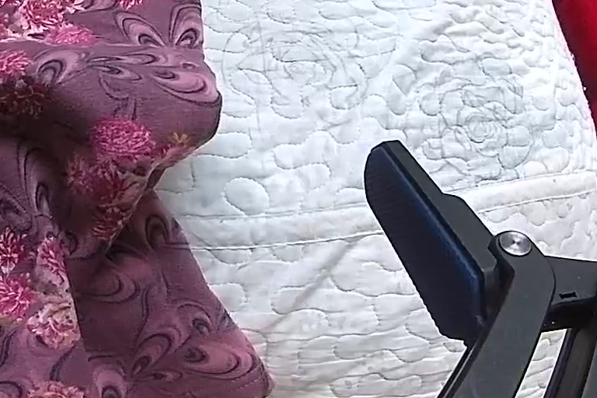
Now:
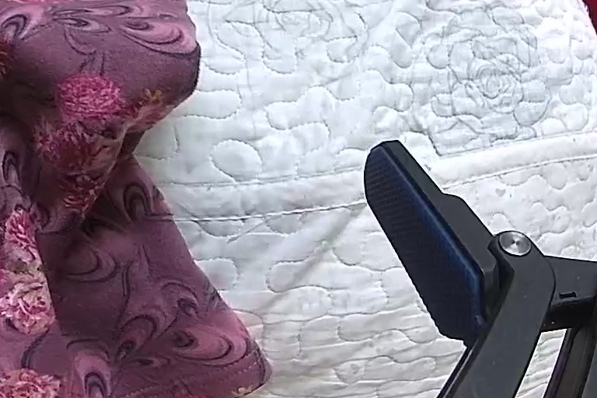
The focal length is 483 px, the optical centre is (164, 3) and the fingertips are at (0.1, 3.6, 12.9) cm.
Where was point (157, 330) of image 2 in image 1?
[172, 347]
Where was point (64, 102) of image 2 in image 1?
[99, 143]
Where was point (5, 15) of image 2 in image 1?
[42, 60]
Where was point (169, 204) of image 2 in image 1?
[186, 234]
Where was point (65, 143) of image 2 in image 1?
[98, 179]
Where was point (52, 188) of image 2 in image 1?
[83, 218]
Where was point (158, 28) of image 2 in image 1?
[183, 77]
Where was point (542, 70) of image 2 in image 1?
[526, 116]
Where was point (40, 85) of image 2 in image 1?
[76, 126]
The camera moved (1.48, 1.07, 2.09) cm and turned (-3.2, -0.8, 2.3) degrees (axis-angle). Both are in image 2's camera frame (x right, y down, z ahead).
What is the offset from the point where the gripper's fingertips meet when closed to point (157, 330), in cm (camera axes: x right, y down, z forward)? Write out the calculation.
Match in image 1: (172, 347)
Lens distortion: too large to triangulate
Estimated depth ≈ 16.3 cm
Right of the camera ≈ -0.3 cm
Down from the camera ≈ 13.3 cm
Offset = (right, down, depth) - fingertips = (-0.3, 13.3, 16.3) - (0.1, 3.6, 12.9) = (-0.4, 9.7, 3.4) cm
Between the fingers? no
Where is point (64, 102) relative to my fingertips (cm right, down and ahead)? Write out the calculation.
Match in image 1: (99, 143)
Lens distortion: small
Corrected for the turn = (99, 143) rotated by (3.2, 0.8, -2.3) degrees = (112, 116)
Disparity in x = 112 - 64 = 48 px
Pixels from centre = 112 - 164 = -52 px
Depth = (focal length × move right - pixels from centre × move ahead) / disparity = (483 × 1.48 - (-52) × 2.09) / 48 = (714.84 - (-108.68)) / 48 = 823.52 / 48 = 17.2 cm
Right of the camera ≈ -3.7 cm
Down from the camera ≈ 3.7 cm
Offset = (right, down, depth) - fingertips = (-3.7, 3.7, 17.2) - (0.1, 3.6, 12.9) = (-3.8, 0.1, 4.3) cm
Between the fingers? no
